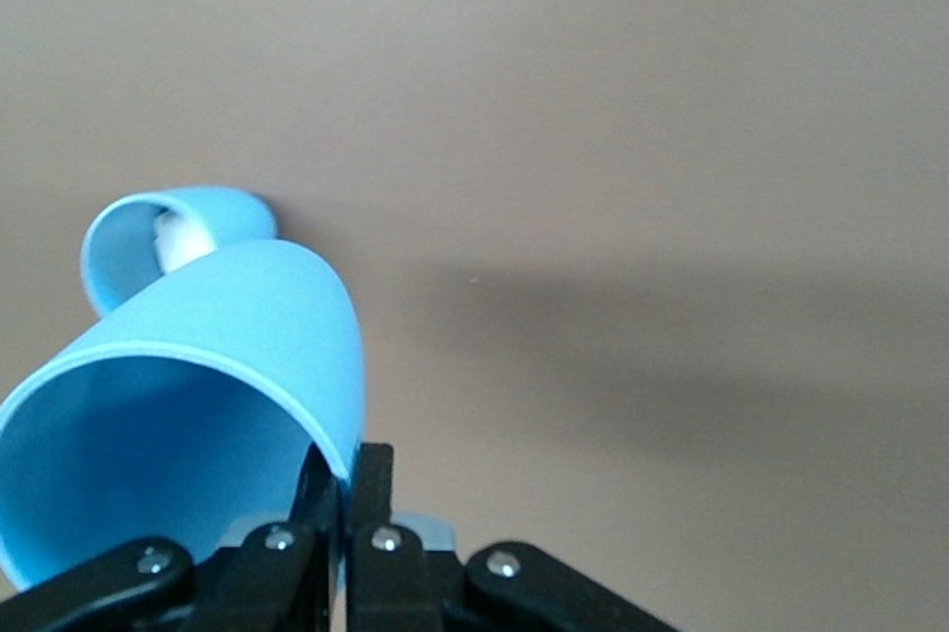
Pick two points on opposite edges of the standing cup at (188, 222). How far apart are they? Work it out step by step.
Actual size ≈ 10.5 cm
Endpoints: (82, 270), (251, 194)
Size in the image = √((251 − 82)² + (270 − 194)²) = 185 px
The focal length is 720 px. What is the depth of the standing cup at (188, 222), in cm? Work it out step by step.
Distance from the camera = focal length × actual size / size in the image = 720 × 10.5 / 185 = 40.9 cm
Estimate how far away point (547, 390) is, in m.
0.440
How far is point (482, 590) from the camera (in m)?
0.105
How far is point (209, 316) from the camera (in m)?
0.156
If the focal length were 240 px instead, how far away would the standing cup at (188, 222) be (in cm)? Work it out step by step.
Distance from the camera = focal length × actual size / size in the image = 240 × 10.5 / 185 = 13.6 cm
